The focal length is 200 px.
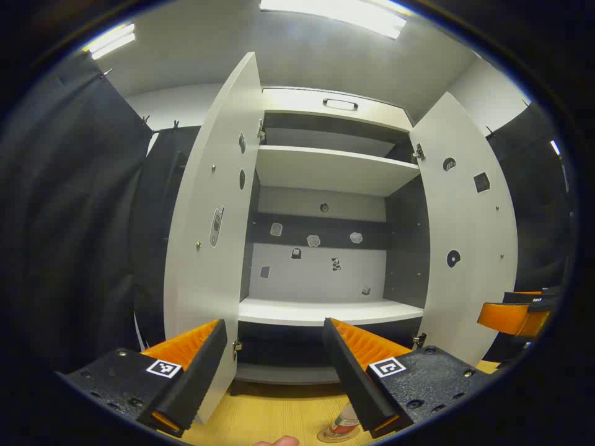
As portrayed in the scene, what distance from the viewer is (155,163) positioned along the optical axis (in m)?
0.877

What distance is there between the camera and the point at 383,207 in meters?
0.747

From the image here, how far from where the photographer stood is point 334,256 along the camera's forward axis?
0.692m

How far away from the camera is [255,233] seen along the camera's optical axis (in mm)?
681

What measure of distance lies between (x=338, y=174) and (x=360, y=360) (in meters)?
0.588

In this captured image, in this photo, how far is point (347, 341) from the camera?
106 mm

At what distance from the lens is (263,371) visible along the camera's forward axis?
0.386 m

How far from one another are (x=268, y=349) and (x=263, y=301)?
0.210 m

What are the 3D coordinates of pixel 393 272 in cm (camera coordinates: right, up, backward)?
(34.7, -19.8, -63.1)

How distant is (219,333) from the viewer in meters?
0.121

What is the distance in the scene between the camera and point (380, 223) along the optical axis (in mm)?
729

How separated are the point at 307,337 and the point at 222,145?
71.6 centimetres

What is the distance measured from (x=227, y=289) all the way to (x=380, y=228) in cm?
62.8

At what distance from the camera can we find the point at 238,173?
315 millimetres

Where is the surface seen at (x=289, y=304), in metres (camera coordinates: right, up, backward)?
(-0.020, -0.278, -0.550)

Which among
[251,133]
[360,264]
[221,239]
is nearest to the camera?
[221,239]

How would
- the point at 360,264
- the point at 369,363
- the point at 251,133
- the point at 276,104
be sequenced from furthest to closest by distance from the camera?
the point at 360,264 → the point at 276,104 → the point at 251,133 → the point at 369,363

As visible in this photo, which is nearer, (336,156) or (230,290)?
(230,290)

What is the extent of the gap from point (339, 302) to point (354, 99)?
790 mm

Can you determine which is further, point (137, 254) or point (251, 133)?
point (137, 254)

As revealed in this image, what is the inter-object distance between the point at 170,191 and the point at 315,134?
0.781m

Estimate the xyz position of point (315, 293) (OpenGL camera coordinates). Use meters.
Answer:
(0.067, -0.283, -0.663)
